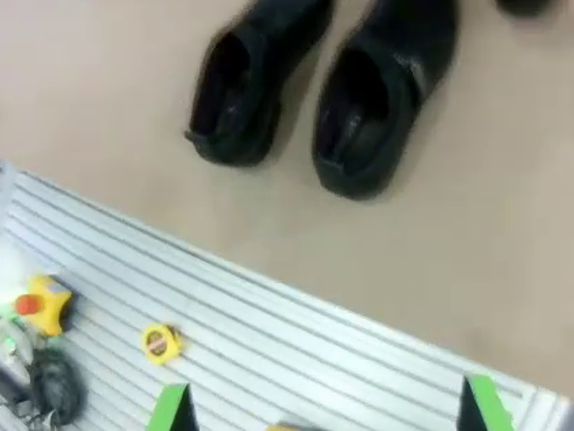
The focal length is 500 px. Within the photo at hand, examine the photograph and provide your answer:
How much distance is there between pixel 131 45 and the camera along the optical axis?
24.00 inches

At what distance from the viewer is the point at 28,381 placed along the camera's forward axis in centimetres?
81.4

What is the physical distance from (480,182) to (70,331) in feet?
2.349

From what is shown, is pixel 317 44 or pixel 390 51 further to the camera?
pixel 317 44

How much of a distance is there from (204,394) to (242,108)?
0.447 m

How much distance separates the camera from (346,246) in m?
0.486

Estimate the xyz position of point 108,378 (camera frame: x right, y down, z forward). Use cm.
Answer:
(-30.6, 27.0, 76.9)

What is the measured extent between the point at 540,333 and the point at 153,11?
0.590 metres

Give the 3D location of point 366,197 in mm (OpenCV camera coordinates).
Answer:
(73, -17, 447)

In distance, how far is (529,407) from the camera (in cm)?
52.1

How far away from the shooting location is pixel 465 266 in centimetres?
43.9

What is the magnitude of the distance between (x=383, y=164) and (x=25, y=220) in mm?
748

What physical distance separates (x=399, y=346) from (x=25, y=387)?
70.7cm

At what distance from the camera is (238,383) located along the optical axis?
67.4 cm

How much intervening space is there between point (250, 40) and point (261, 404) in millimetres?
480

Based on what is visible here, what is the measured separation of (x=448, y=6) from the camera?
1.410 ft

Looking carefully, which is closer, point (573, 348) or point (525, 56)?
point (573, 348)

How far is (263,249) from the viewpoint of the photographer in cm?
52.0

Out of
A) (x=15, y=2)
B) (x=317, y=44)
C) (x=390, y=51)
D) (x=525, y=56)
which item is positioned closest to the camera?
(x=390, y=51)

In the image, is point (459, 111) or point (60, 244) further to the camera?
point (60, 244)

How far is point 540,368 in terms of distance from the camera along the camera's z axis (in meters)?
0.405

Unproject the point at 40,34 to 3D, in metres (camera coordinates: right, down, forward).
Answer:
(-0.397, -0.293, 0.692)

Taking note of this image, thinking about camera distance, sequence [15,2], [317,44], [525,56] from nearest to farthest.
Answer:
[525,56] < [317,44] < [15,2]
